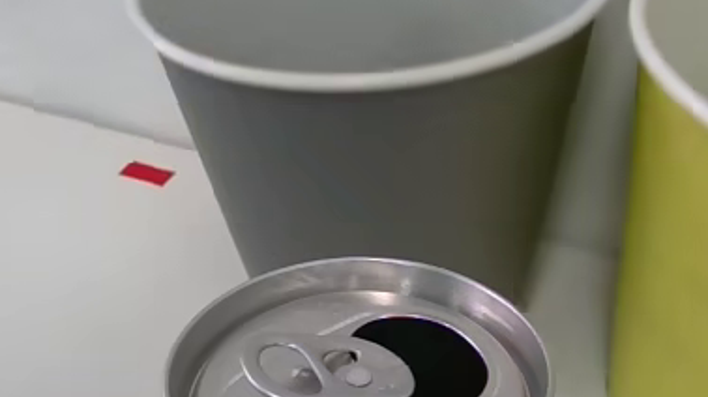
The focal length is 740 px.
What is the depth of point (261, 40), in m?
0.405
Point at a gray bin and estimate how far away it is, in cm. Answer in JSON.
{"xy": [405, 0], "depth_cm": 42.2}
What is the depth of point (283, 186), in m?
0.296
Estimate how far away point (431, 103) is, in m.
0.250
